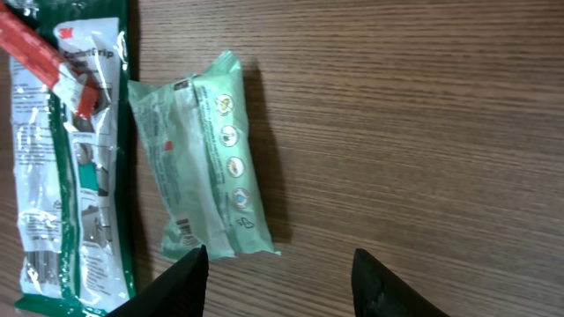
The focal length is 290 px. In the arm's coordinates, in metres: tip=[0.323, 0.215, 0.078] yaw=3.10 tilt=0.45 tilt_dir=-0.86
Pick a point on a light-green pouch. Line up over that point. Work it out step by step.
Light-green pouch: pixel (189, 113)
Going straight down, the gripper lands at: (324, 200)
Error right in the image ≈ -0.080 m
Error up in the image ≈ 0.054 m
Image right, in the arm's axes = (cos(yaw), sin(yaw)) = (cos(3.10), sin(3.10)) = (-0.999, 0.042)
Image up, in the arm's axes = (-sin(yaw), cos(yaw)) = (-0.042, -0.999)
Move = error right × image right + error up × image up = -0.080 × (-0.999, 0.042) + 0.054 × (-0.042, -0.999) = (0.078, -0.057) m
Goal = tip + move = (0.323, 0.215) + (0.078, -0.057) = (0.401, 0.158) m
Distance to move = √(0.078² + (-0.057)²) = 0.097 m
Already lined up (within 0.02 m)? 0.097 ≥ 0.02, so no
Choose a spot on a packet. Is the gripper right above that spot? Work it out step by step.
Packet: pixel (71, 136)
Going straight down, the gripper lands at: (324, 200)
Error right in the image ≈ -0.206 m
Error up in the image ≈ 0.036 m
Image right, in the arm's axes = (cos(yaw), sin(yaw)) = (cos(3.10), sin(3.10)) = (-0.999, 0.042)
Image up, in the arm's axes = (-sin(yaw), cos(yaw)) = (-0.042, -0.999)
Move = error right × image right + error up × image up = -0.206 × (-0.999, 0.042) + 0.036 × (-0.042, -0.999) = (0.204, -0.045) m
Goal = tip + move = (0.323, 0.215) + (0.204, -0.045) = (0.527, 0.170) m
Distance to move = √(0.204² + (-0.045)²) = 0.209 m
Lined up (within 0.02 m)? 0.209 ≥ 0.02, so no
